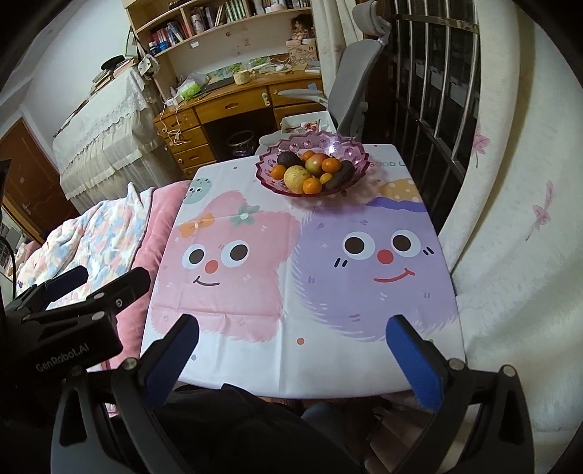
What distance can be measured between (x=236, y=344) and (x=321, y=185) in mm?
354

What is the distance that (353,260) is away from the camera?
0.417 m

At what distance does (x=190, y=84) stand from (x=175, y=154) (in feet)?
1.764

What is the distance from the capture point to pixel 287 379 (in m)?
0.324

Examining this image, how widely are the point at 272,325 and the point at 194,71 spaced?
6.388 feet

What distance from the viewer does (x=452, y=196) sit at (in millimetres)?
490

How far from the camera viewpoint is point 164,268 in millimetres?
491

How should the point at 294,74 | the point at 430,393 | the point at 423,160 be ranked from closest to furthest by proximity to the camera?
the point at 430,393 → the point at 423,160 → the point at 294,74

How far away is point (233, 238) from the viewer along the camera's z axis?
1.636 ft

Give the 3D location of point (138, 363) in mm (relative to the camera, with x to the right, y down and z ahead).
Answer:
(-61, 44, 64)

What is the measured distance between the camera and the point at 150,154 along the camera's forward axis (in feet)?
4.183

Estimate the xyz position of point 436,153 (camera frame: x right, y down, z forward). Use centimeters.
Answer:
(43.4, -29.5, 52.5)

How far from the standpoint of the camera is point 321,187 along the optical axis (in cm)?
45.0

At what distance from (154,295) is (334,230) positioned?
1.461 feet

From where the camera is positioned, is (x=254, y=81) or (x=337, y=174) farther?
(x=254, y=81)

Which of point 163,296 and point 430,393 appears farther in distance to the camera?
point 163,296

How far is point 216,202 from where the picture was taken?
1.902ft

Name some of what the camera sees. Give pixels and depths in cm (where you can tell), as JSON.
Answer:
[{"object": "yellow pear", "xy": [296, 178], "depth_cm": 46.5}, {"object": "apple", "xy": [315, 163], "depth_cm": 50.4}, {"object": "purple glass bowl", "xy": [355, 153]}]
